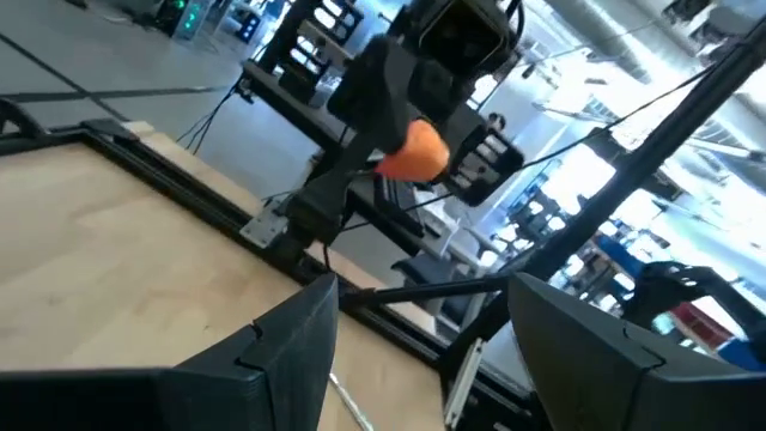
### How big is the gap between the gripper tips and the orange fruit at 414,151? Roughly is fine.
The fingertips are 10 centimeters from the orange fruit at 414,151.

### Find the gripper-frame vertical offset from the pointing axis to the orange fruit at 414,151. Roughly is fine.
The up/down offset of the orange fruit at 414,151 from the tool axis, in the gripper frame, is 2 centimeters up.

